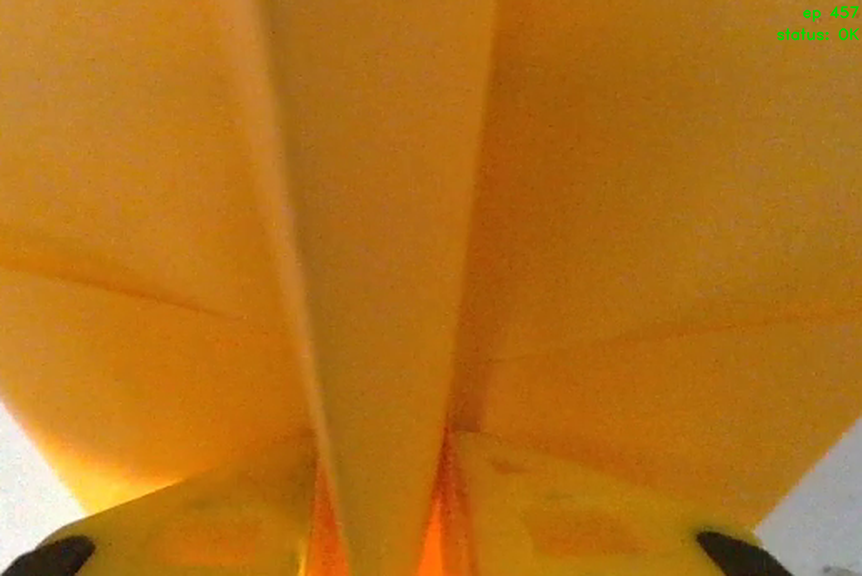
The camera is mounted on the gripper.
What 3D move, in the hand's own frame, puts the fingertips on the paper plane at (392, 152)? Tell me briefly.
That's 0.00m right, 0.05m up and 0.01m forward.
